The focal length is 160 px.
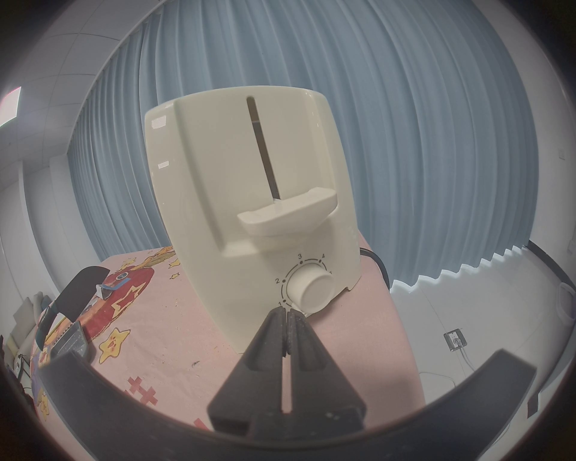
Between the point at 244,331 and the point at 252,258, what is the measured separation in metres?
0.05

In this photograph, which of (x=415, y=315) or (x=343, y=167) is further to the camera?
(x=415, y=315)

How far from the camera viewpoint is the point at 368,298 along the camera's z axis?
0.12m

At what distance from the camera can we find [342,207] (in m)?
0.10

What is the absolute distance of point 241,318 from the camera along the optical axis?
8.4cm

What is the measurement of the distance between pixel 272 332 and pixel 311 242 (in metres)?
0.05

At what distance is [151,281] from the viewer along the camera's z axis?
22.8cm

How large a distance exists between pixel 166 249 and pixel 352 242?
1.639 ft

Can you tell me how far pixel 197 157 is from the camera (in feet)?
0.20

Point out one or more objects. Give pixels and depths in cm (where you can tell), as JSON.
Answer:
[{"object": "black cord", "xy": [382, 266]}, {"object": "round dial", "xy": [308, 288], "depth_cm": 8.3}, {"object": "lever", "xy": [288, 211], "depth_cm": 6.6}]

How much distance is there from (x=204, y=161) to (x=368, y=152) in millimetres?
814

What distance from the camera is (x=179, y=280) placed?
0.21 metres

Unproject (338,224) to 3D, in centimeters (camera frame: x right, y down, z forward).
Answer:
(3.4, -0.3, 10.1)

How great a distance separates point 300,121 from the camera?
0.08 metres

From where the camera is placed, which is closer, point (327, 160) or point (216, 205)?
point (216, 205)

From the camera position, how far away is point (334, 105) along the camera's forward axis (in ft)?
1.94

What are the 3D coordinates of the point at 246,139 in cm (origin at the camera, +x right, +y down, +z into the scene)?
(-2.0, -4.4, 6.8)

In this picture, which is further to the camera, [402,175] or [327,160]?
[402,175]
